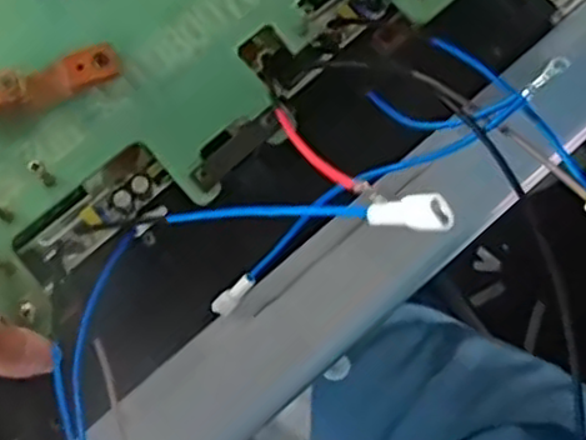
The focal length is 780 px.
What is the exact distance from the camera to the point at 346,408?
526 millimetres

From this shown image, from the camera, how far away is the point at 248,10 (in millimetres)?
333

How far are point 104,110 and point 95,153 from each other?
0.74 inches

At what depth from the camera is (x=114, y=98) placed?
32.1 centimetres

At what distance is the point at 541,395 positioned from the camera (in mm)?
513

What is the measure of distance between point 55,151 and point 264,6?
110 mm

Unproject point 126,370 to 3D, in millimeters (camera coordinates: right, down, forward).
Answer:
(-74, 67, 345)

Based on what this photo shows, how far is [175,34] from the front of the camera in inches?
12.92

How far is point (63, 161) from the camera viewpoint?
0.316 m

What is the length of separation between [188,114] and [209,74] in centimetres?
2.0

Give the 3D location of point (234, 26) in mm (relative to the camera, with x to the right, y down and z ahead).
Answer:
(-25, -84, 331)

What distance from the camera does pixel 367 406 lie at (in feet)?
1.731

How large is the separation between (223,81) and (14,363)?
0.464 feet

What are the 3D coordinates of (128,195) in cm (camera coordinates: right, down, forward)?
(-7.5, -1.1, 34.7)

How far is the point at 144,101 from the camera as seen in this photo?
32.2 cm

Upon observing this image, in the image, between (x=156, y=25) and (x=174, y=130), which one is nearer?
(x=174, y=130)

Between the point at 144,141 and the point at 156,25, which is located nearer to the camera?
the point at 144,141

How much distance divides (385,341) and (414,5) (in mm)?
290

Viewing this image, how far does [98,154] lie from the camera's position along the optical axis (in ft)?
1.044

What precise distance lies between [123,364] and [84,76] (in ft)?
0.420
